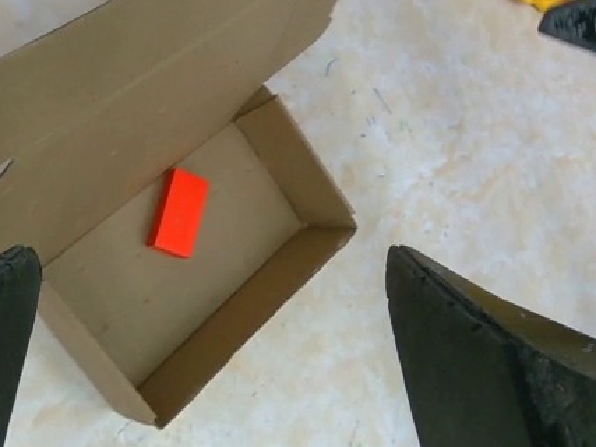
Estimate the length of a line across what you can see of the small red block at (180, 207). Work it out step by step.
Actual span ≈ 5.1 cm
Endpoints: (168, 253), (191, 173)
Span in pixels = √((191 - 168)² + (253 - 173)²) = 83 px
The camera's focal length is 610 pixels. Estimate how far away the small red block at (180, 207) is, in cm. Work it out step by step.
Distance from the camera = focal length · actual span / span in pixels = 610 · 5.1 / 83 = 37.5 cm
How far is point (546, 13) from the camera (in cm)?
24.6
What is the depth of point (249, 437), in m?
0.373
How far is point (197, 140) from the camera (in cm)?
36.4
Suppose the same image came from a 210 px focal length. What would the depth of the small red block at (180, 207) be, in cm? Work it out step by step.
Distance from the camera = focal length · actual span / span in pixels = 210 · 5.1 / 83 = 12.9 cm
